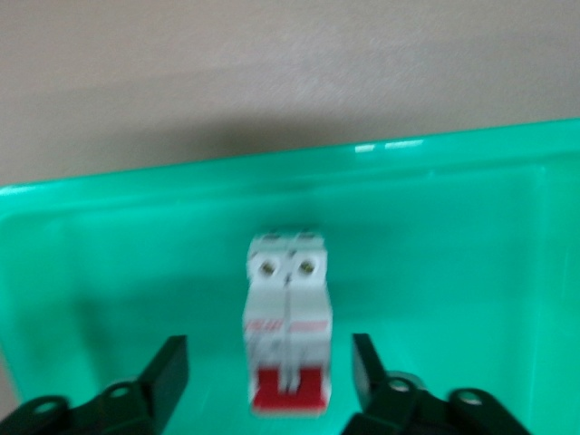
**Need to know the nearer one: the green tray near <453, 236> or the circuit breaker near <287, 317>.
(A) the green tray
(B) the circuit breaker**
(B)

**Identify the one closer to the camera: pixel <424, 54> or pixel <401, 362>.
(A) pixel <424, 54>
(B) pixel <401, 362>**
(A)

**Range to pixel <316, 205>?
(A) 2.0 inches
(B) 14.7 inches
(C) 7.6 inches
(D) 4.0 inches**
(C)

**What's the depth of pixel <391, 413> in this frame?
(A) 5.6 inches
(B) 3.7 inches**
(B)

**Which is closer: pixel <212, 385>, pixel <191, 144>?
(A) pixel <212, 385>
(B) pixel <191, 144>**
(B)

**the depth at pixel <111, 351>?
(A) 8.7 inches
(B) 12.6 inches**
(A)

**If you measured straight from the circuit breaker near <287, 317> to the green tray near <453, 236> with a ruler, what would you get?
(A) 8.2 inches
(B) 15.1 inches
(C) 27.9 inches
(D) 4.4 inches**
(D)

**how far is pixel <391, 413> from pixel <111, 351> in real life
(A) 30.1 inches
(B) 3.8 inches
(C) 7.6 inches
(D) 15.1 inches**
(C)

